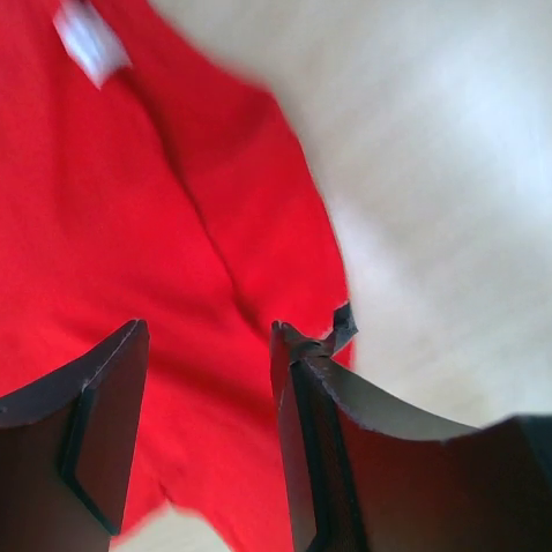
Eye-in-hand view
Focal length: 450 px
Is the horizontal gap from the red fabric seen at (x=153, y=196) to the left edge bigger than half the image width?
A: no B: yes
=> A
Measuring x from the photo's centre, increasing to the left, is the red fabric seen at (x=153, y=196)'s horizontal error negative or positive?
A: positive B: negative
=> A
